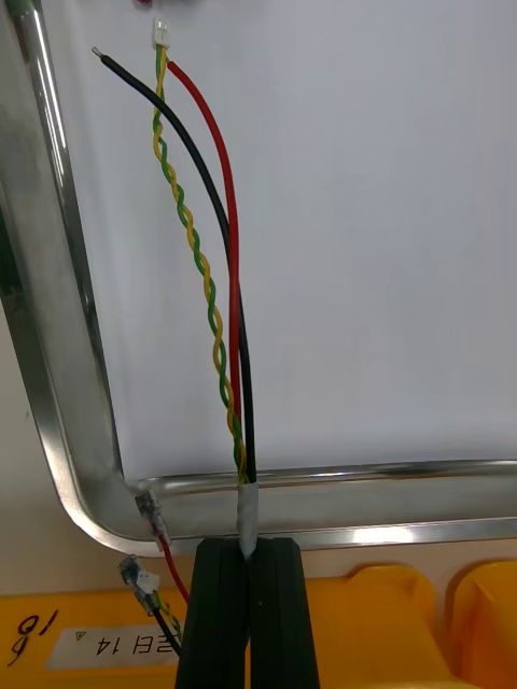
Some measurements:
Prompt: Is the spot at x=415, y=199 more than 9.8 cm from where the picture was taken? True or false?
Response: true

Prompt: Calculate the distance from the spot at x=415, y=199 to the spot at x=444, y=92. In cm, please. No need to be exact. Number only.
Response: 4

Prompt: Work out how far the spot at x=44, y=303 is from the spot at x=66, y=354. In cm, please. No need to be exact. Number only.
Response: 2

Prompt: The spot at x=116, y=630 nearer to the lens than the spot at x=41, y=182? True or false?
Response: false

Prompt: From where this photo was taken, how far away is the spot at x=66, y=354 (cm)? No need to be exact. Number only.
Response: 17

Prompt: Please report the distance between the lens and the spot at x=44, y=303. In cm, please. No need to be exact. Number only.
Response: 16

Prompt: How far does the spot at x=444, y=92 lie from the point of view of this shot (cm)? No need to be exact. Number only.
Response: 16

Prompt: Give me the depth of the spot at x=111, y=491. In cm, please. No need to be exact. Number only.
Response: 20

